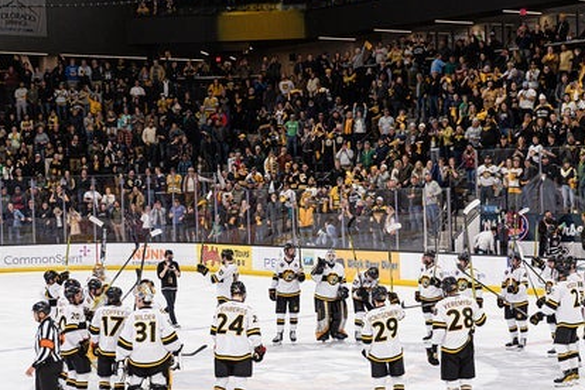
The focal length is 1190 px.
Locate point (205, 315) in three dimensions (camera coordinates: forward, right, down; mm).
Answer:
(21610, -1569, 2183)

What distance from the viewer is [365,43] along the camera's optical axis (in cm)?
3733

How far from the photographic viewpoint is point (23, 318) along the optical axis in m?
21.6

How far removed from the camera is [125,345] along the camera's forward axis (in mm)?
11837

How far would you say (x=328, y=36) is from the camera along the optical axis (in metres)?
38.5

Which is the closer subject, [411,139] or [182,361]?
[182,361]

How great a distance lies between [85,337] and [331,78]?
23.2 m

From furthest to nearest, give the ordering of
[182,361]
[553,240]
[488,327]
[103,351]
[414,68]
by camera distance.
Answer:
1. [414,68]
2. [553,240]
3. [488,327]
4. [182,361]
5. [103,351]

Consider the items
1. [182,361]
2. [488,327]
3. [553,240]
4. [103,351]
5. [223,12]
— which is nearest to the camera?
[103,351]

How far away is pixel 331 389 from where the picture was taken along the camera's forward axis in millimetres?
14120

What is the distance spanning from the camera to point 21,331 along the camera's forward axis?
1984 centimetres

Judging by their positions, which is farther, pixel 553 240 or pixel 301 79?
pixel 301 79

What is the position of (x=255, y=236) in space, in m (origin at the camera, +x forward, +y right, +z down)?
(29.29, -0.92, 1.02)

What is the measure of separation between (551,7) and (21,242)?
15.8m

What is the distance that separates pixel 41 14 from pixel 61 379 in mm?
28631

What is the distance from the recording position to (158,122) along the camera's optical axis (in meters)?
36.0

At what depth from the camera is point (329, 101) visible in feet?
112

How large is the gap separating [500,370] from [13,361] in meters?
6.75

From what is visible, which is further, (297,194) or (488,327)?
(297,194)

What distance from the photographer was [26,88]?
38.0m

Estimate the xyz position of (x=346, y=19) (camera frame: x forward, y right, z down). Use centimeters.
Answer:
(3737, 170, -549)

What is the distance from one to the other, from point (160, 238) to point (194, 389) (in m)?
17.9

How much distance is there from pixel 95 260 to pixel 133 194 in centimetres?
208
